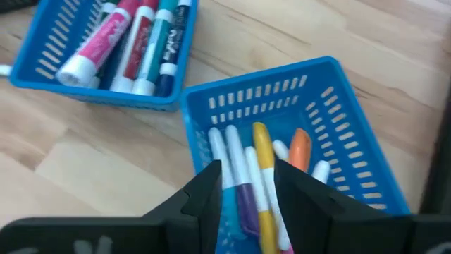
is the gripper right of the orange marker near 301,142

No.

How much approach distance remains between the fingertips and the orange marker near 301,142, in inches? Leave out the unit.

2.6

